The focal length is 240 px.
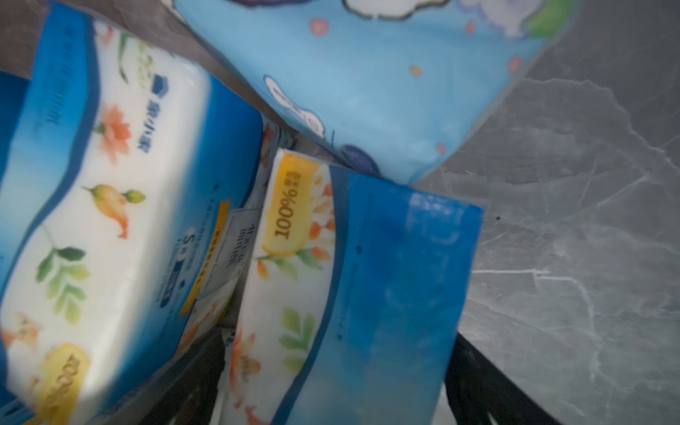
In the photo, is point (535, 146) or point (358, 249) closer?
point (358, 249)

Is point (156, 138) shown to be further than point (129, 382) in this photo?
No

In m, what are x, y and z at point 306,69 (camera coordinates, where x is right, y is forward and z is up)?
(-0.007, 0.061, 0.033)

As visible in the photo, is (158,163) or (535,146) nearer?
(158,163)

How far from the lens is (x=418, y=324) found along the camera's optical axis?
69 millimetres

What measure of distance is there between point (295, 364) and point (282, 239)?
0.118 feet

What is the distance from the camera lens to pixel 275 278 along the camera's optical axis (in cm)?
7.2

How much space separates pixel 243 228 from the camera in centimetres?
13.4

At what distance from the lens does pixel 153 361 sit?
0.351 ft

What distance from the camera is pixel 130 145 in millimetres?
77

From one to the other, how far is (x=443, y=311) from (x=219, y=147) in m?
0.091

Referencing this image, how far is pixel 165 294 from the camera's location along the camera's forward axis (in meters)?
0.095

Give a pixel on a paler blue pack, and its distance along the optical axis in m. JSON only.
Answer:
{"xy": [368, 92], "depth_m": 0.058}

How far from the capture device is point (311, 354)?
7.2cm

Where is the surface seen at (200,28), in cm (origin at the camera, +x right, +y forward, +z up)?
(-4.0, 7.2, 5.1)

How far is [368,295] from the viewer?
0.069 metres

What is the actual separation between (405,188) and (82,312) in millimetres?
115

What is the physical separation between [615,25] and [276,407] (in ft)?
0.791
